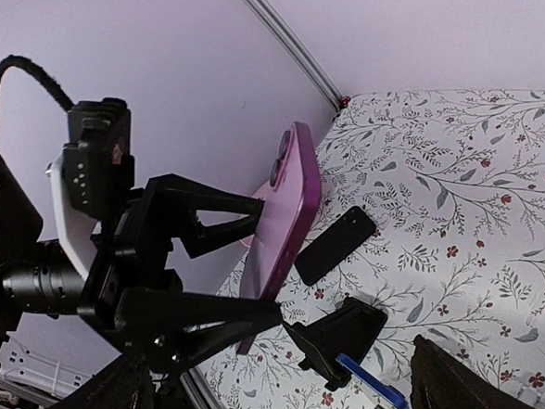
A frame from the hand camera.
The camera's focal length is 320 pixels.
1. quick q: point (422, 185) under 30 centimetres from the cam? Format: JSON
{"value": false}
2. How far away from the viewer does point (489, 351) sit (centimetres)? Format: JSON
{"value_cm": 25.8}
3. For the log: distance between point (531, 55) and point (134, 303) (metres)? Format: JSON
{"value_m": 0.580}
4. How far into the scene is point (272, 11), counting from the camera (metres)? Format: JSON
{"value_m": 0.632}
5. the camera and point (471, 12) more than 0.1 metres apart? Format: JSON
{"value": true}
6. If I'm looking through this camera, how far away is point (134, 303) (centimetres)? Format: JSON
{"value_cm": 13.2}
